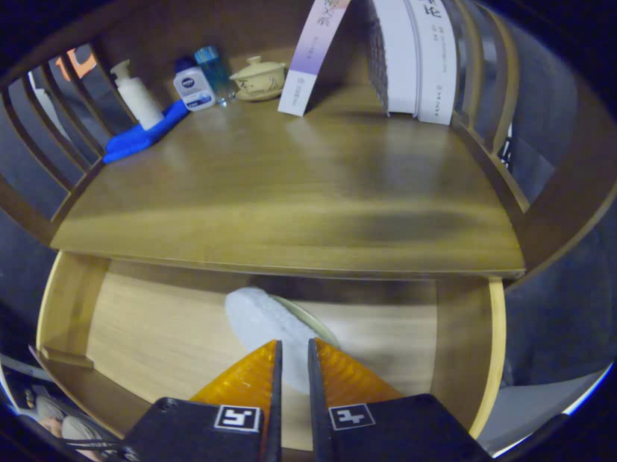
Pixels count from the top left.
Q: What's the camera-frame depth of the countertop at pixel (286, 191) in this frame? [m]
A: 0.164 m
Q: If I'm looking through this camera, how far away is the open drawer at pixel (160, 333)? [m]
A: 0.223 m
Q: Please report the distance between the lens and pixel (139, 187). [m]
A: 0.215 m
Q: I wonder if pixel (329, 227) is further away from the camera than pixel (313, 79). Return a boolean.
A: false
